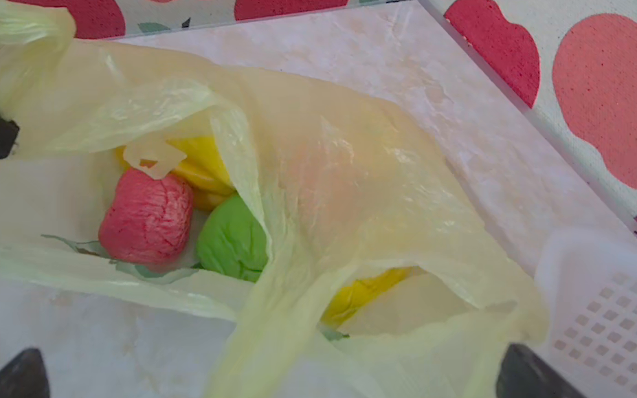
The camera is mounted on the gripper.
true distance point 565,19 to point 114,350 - 54 cm
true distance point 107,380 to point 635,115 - 52 cm
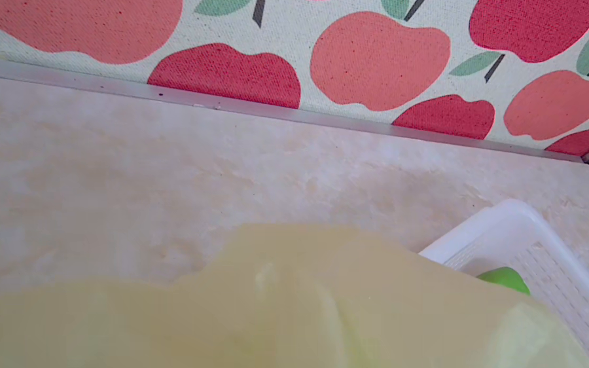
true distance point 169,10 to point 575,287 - 48 cm
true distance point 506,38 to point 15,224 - 57 cm
